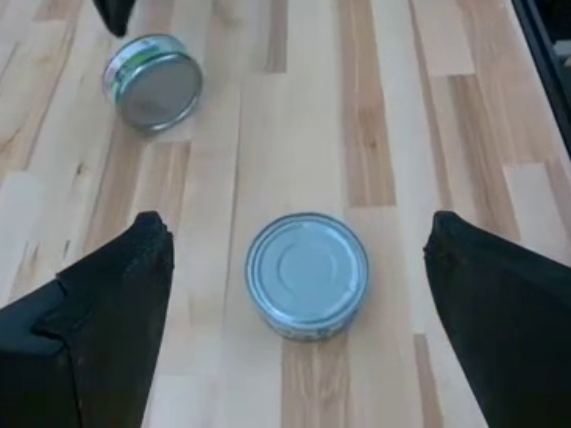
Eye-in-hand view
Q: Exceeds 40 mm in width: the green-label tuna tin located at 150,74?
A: yes
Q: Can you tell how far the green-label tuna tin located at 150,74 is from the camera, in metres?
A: 0.443 m
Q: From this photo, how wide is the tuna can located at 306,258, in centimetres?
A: 8.3 cm
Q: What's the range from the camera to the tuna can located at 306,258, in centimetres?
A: 35.8 cm
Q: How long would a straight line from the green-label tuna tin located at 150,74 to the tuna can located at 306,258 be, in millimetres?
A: 210 mm
